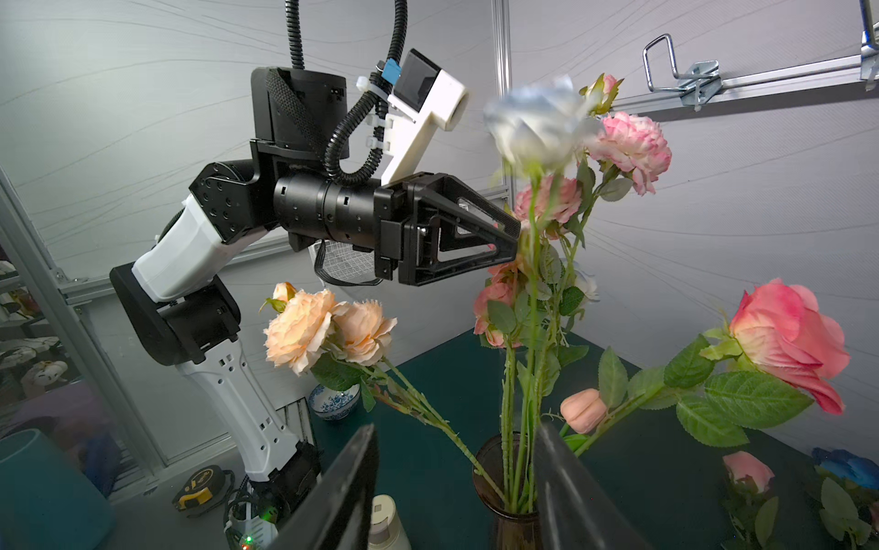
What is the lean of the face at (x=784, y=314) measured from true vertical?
22 degrees.

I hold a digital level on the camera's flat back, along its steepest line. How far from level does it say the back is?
69 degrees.

